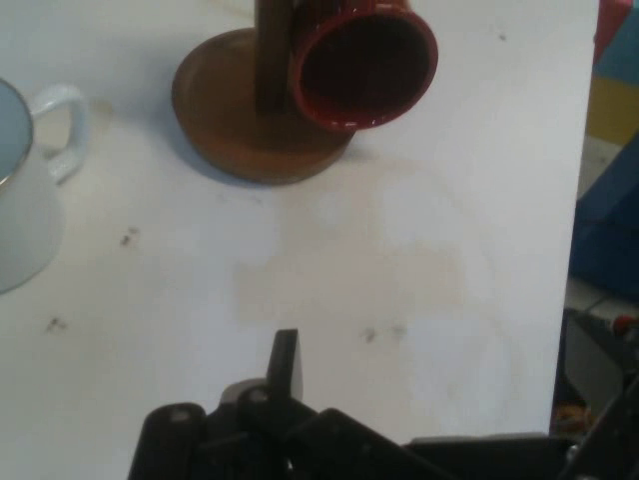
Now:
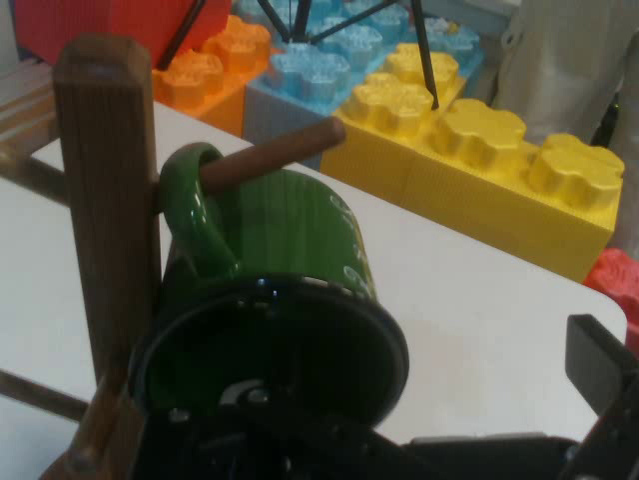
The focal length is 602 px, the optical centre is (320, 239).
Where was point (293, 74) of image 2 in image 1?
out of view
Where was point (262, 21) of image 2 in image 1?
out of view
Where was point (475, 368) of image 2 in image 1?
out of view
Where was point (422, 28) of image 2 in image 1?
out of view
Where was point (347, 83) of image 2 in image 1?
out of view
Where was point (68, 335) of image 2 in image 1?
out of view
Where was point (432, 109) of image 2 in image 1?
out of view
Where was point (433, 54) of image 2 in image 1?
out of view
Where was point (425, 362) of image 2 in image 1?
out of view
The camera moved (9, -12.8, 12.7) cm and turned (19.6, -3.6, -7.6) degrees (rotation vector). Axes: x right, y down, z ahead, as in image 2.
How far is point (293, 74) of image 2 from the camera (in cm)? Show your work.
In image 1: out of view, so can't triangulate
Estimated depth ≈ 95.4 cm
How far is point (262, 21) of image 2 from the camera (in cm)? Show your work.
In image 1: out of view, so can't triangulate
Estimated depth ≈ 108.5 cm
